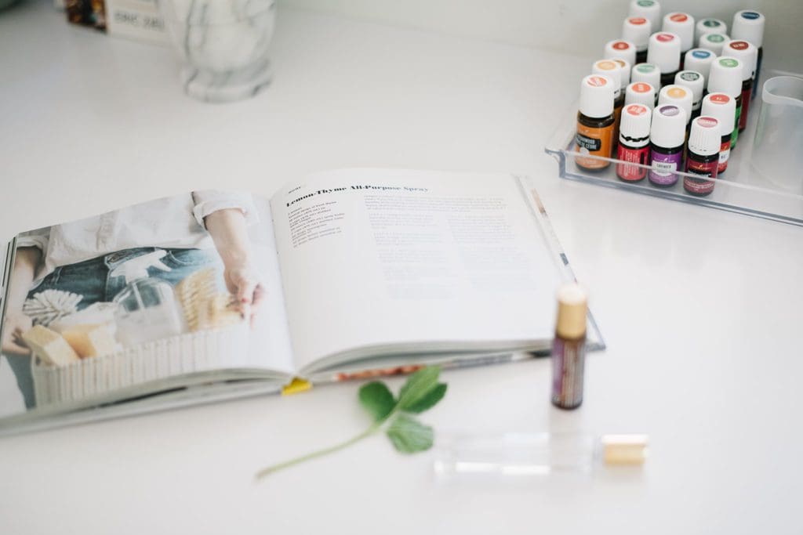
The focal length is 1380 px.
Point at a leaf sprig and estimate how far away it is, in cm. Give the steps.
Pixel: (390, 415)
Edges: (258, 478), (445, 387)
Size in pixels = √((445 - 258)² + (478 - 387)²) = 208 px
True size ≈ 13.0 cm
Distance = focal length · true size / size in pixels = 1380 · 13.0 / 208 = 86.2 cm
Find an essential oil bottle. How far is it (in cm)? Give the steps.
Pixel: (569, 347)
Edges: (566, 408), (572, 283)
Size in pixels = √((572 - 566)² + (408 - 283)²) = 125 px
True size ≈ 7.6 cm
Distance = focal length · true size / size in pixels = 1380 · 7.6 / 125 = 83.9 cm
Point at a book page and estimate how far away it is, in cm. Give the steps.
Pixel: (411, 263)
Edges: (281, 256), (558, 272)
Size in pixels = √((558 - 281)² + (272 - 256)²) = 277 px
True size ≈ 19.0 cm
Distance = focal length · true size / size in pixels = 1380 · 19.0 / 277 = 94.7 cm
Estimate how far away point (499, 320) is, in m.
0.90
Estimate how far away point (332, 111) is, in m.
1.21
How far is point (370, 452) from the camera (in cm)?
84.8
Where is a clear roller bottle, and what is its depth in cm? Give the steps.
Pixel: (534, 455)
Edges: (434, 460), (646, 448)
Size in pixels = √((646 - 434)² + (460 - 448)²) = 212 px
True size ≈ 12.8 cm
Distance = focal length · true size / size in pixels = 1380 · 12.8 / 212 = 83.3 cm
